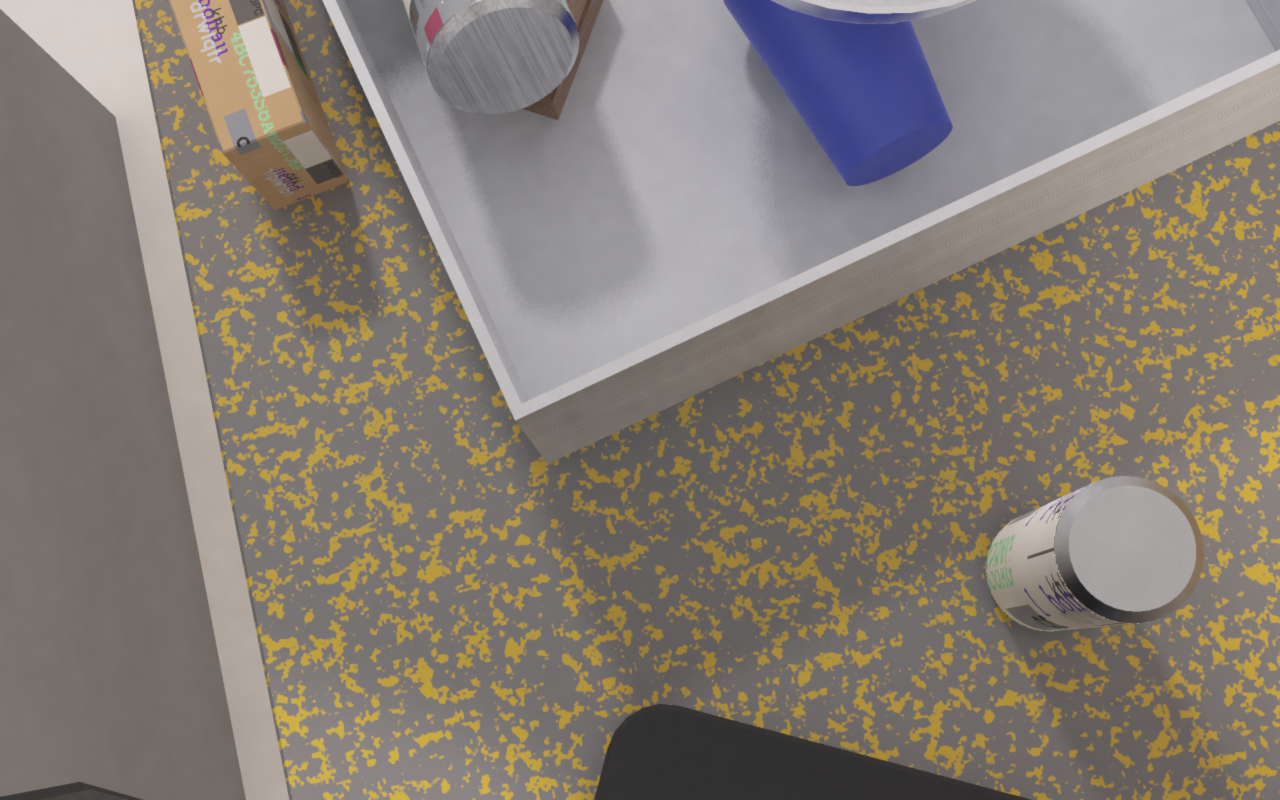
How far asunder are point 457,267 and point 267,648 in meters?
0.215

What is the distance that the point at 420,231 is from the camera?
68.3cm

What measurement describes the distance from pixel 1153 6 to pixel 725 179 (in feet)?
0.729

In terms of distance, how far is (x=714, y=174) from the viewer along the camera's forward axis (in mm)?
679

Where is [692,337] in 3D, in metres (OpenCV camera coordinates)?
(0.020, -0.024, 0.545)

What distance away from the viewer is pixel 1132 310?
26.07 inches

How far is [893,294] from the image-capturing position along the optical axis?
64.9cm

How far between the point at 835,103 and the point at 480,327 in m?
0.192

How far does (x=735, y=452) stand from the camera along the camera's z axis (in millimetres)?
658

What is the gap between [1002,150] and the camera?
675 mm

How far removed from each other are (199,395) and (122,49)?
363mm

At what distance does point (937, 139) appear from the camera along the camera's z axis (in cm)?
64.2

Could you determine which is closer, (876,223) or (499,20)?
(499,20)

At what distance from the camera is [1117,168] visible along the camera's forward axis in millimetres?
608

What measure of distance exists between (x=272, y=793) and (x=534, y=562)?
74.2cm

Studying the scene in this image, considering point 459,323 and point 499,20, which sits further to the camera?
point 459,323

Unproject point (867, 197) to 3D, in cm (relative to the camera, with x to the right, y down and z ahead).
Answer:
(10.7, -9.5, 67.4)

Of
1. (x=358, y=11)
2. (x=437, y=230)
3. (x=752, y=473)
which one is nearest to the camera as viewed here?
(x=437, y=230)

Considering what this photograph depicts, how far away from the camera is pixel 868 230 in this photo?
0.671 meters

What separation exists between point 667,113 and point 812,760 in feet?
1.009

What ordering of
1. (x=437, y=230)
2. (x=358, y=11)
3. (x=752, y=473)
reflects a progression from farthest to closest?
1. (x=358, y=11)
2. (x=752, y=473)
3. (x=437, y=230)

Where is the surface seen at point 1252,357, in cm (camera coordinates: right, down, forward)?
(28.1, -2.0, 65.6)

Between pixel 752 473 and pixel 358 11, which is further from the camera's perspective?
pixel 358 11
